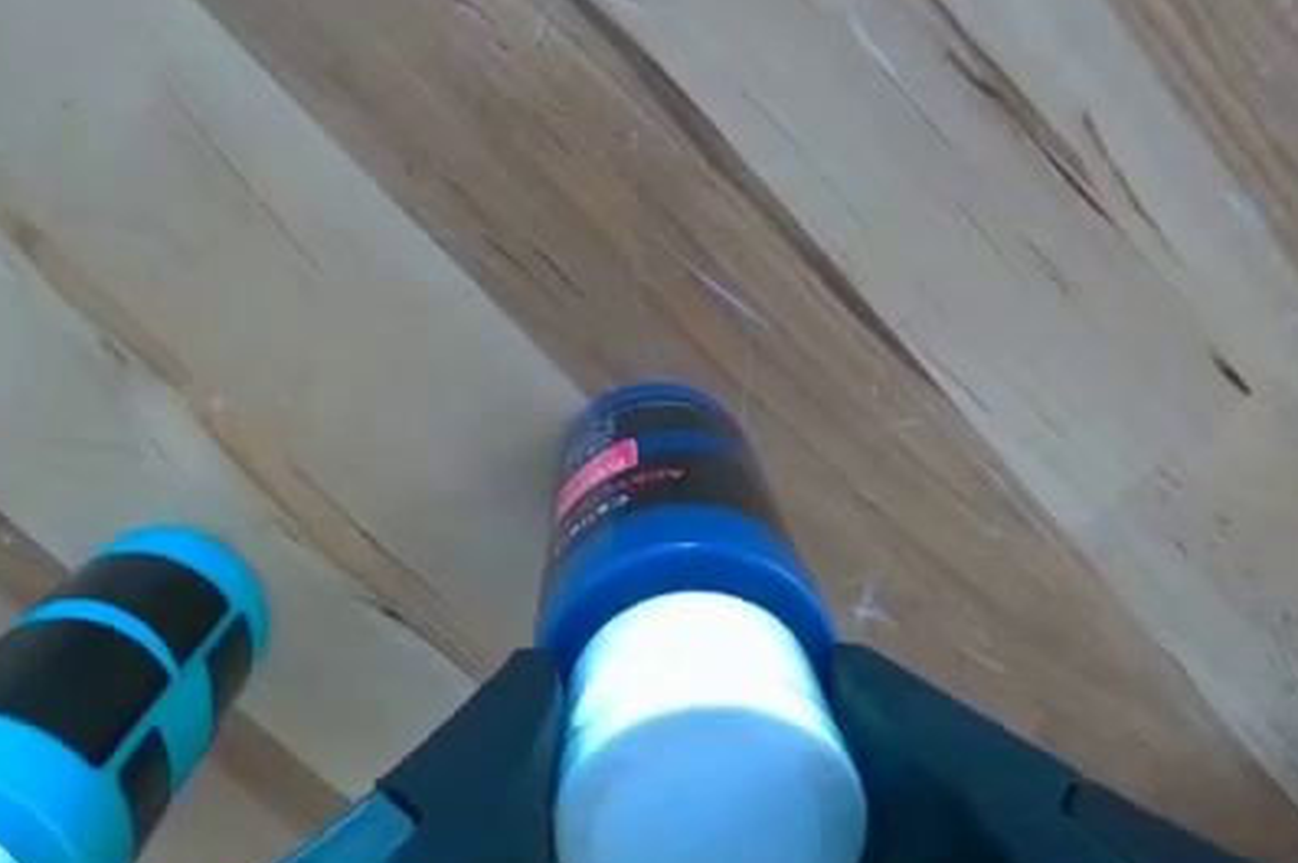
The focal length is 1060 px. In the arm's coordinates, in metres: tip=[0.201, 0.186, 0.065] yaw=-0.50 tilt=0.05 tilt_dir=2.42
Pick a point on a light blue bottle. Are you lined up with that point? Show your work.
Light blue bottle: pixel (76, 717)
Spot straight below the gripper: (707, 684)
Error right in the image ≈ -0.076 m
Error up in the image ≈ -0.014 m
Image right, in the arm's axes = (cos(yaw), sin(yaw)) = (cos(-0.50), sin(-0.50)) = (0.878, -0.479)
Image up, in the arm's axes = (-sin(yaw), cos(yaw)) = (0.479, 0.878)
Move = error right × image right + error up × image up = -0.076 × (0.878, -0.479) + (-0.014) × (0.479, 0.878) = (-0.073, 0.024) m
Target = tip + move = (0.201, 0.186) + (-0.073, 0.024) = (0.128, 0.210) m
Length of the move = √((-0.073)² + 0.024²) = 0.077 m
Lined up (within 0.02 m)? 0.077 ≥ 0.02, so no
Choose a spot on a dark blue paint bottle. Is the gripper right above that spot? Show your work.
Dark blue paint bottle: pixel (652, 521)
Spot straight below the gripper: (707, 684)
Error right in the image ≈ -0.007 m
Error up in the image ≈ 0.015 m
Image right, in the arm's axes = (cos(yaw), sin(yaw)) = (cos(-0.50), sin(-0.50)) = (0.878, -0.479)
Image up, in the arm's axes = (-sin(yaw), cos(yaw)) = (0.479, 0.878)
Move = error right × image right + error up × image up = -0.007 × (0.878, -0.479) + 0.015 × (0.479, 0.878) = (0.001, 0.017) m
Target = tip + move = (0.201, 0.186) + (0.001, 0.017) = (0.202, 0.203) m
Length of the move = √(0.001² + 0.017²) = 0.017 m
Lined up (within 0.02 m)? 0.017 < 0.02, so yes
